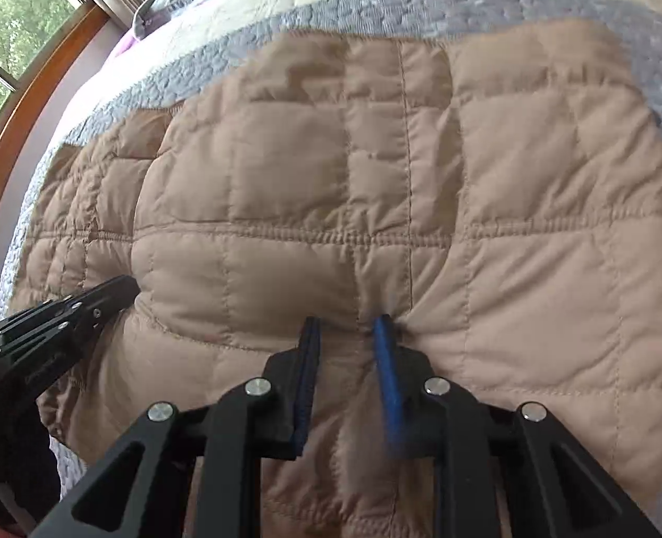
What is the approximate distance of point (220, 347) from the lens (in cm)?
13.2

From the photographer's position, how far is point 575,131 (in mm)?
96

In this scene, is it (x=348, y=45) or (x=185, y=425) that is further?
(x=348, y=45)

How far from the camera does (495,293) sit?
0.347ft

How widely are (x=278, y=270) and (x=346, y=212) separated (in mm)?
35

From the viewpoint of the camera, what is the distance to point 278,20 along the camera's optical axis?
23.9 cm

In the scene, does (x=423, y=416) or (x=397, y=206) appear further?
(x=397, y=206)

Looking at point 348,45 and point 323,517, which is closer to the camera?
point 323,517

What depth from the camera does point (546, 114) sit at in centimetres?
10.1

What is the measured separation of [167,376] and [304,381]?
0.286 feet

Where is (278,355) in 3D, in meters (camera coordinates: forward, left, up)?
(0.098, 0.017, -0.027)

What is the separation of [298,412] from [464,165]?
10.9 centimetres

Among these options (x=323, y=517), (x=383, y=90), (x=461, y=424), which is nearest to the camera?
(x=461, y=424)

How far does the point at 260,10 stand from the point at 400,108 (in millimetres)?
281

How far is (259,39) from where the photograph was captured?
0.237m

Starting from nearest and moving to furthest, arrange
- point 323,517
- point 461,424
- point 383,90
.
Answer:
point 461,424, point 323,517, point 383,90

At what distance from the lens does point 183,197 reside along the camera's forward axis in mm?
145

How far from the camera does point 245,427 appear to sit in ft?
0.215

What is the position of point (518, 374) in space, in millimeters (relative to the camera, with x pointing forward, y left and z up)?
(96, -66, -39)

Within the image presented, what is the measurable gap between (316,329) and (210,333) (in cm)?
5.3

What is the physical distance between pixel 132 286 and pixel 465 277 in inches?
7.10

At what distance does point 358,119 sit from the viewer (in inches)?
5.17

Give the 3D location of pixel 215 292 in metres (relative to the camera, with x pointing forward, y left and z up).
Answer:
(0.131, 0.049, -0.010)
